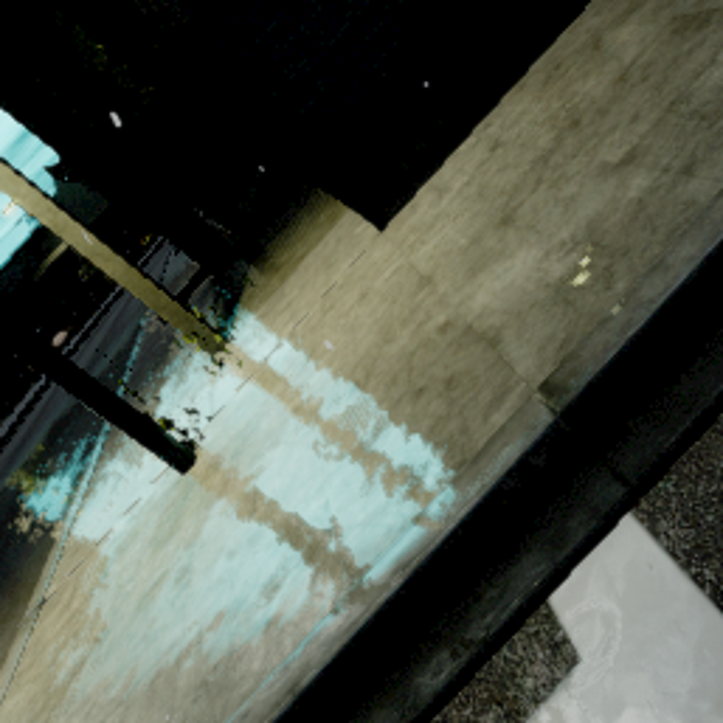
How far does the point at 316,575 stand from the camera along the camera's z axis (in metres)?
4.54

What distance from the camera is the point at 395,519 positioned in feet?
13.9

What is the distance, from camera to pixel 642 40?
6.18 metres

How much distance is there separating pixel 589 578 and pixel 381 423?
214 cm

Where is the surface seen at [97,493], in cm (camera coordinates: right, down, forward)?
(-316, 159, 1135)

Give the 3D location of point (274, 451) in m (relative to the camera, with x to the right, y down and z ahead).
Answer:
(-0.60, 0.64, 6.58)

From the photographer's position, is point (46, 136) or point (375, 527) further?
point (46, 136)

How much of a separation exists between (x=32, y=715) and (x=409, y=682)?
14.4 feet

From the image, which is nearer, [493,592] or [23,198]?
[493,592]

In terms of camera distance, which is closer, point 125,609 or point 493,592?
point 493,592

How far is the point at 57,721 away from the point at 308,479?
251cm

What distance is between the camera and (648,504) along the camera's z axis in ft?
10.7

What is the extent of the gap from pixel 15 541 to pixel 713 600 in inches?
616

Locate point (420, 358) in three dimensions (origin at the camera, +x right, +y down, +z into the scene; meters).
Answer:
(0.37, -0.02, 5.44)

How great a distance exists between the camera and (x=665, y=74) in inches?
211

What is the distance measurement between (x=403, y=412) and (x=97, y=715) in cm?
272

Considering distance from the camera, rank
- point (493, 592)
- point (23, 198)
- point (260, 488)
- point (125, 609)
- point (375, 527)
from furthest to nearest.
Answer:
point (23, 198)
point (125, 609)
point (260, 488)
point (375, 527)
point (493, 592)

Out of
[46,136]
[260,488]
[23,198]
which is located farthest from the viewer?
[46,136]

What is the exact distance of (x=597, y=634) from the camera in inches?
120

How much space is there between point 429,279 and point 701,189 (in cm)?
267

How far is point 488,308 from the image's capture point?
16.7 ft

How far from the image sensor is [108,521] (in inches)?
378

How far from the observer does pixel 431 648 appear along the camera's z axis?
3.66 metres
